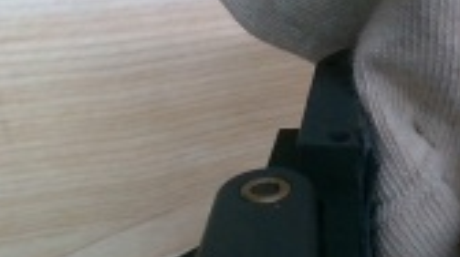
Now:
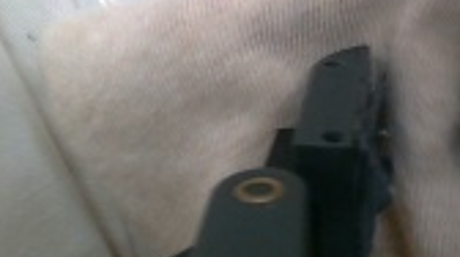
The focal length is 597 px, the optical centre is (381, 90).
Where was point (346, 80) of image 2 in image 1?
on the gripper
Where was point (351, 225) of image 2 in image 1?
on the gripper
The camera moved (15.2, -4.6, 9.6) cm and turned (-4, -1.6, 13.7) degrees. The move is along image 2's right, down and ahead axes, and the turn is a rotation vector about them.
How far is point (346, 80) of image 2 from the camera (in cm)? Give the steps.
In image 1: it moves with the camera, so can't triangulate
Depth ≈ 9.0 cm
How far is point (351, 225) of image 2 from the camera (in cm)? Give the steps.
In image 1: it moves with the camera, so can't triangulate
Depth ≈ 7.8 cm
